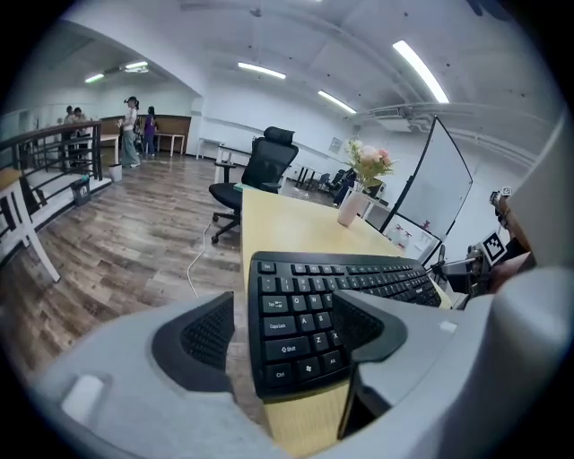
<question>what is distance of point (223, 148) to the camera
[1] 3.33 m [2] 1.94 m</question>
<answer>2</answer>
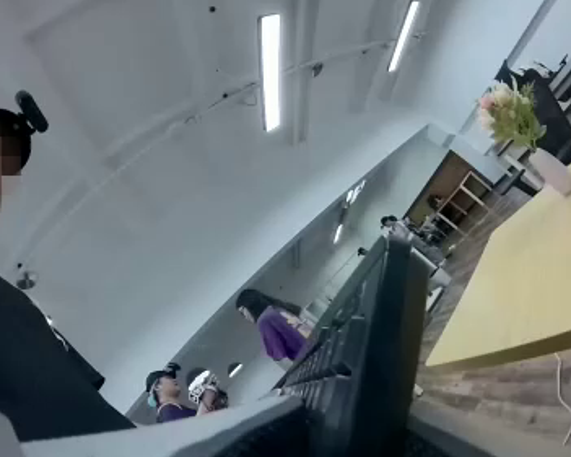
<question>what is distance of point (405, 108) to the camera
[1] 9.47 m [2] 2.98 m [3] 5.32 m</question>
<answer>3</answer>
